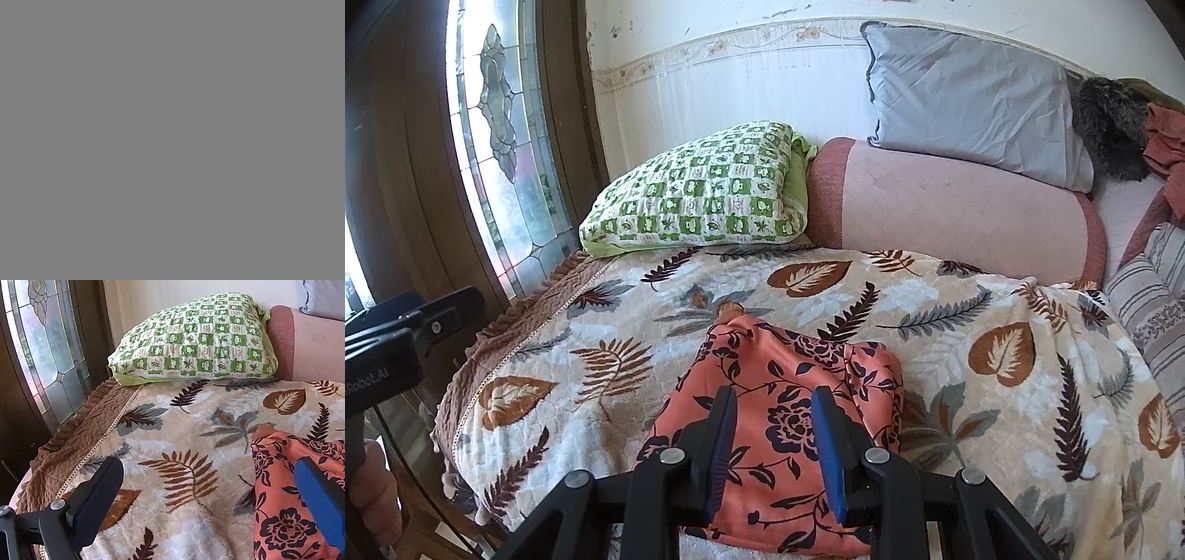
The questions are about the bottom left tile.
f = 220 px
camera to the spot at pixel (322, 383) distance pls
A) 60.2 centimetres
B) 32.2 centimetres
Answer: A)
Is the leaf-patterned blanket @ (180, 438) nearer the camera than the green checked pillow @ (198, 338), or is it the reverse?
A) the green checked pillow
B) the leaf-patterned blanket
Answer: B)
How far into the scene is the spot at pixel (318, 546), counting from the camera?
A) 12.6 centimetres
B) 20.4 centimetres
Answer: B)
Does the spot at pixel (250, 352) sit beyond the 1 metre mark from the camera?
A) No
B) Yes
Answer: A)
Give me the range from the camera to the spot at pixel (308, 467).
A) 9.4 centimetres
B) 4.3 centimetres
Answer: A)
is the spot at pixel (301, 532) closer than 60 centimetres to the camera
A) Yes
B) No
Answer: A)
